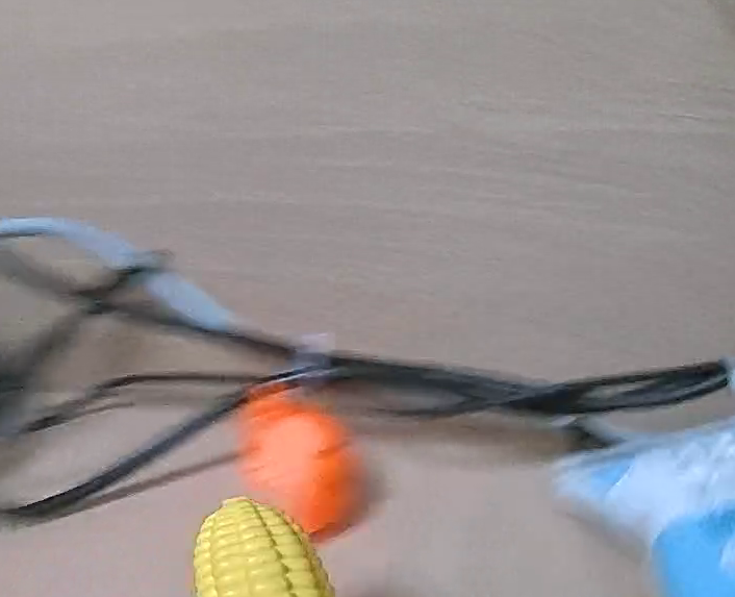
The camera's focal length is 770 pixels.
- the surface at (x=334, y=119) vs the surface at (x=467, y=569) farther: The surface at (x=334, y=119).
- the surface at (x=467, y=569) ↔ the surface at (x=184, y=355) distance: 15.5 centimeters.
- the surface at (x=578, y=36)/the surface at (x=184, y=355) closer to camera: The surface at (x=578, y=36).
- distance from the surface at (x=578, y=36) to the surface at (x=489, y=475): 16.8 centimeters.
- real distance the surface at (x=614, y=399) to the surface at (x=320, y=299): 12.0 centimeters.
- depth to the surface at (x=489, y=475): 29.3 centimeters.
